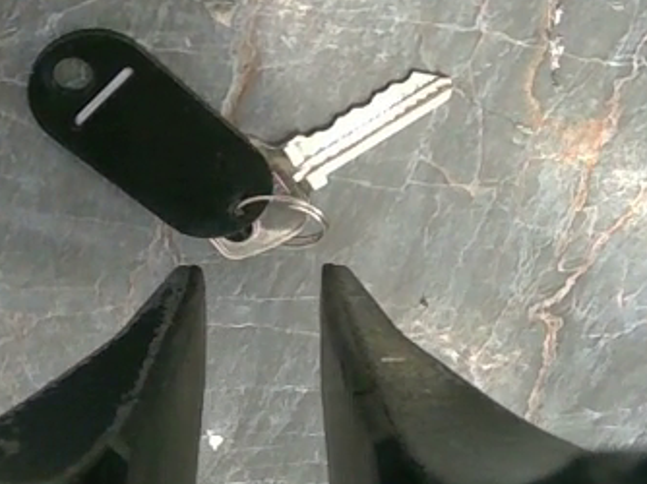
Q: From the camera's spot, on which side of the black tag located at (144, 136) should I tell someone to look for the key located at (372, 115), right or left?
A: right
Q: If the key located at (372, 115) drifted to the left in the image, would it gain clearance from the black tag located at (144, 136)?
A: no
